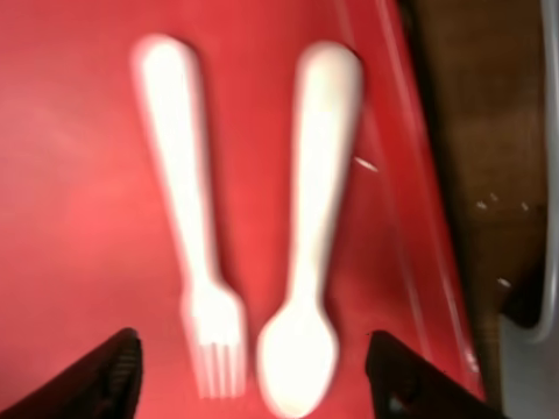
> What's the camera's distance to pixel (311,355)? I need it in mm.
166mm.
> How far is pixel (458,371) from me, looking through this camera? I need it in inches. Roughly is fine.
6in.
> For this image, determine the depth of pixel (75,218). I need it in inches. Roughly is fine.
7in.
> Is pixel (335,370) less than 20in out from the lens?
Yes.
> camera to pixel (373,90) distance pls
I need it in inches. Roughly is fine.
6in.
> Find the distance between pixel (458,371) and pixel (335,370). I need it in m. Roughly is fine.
0.05m.
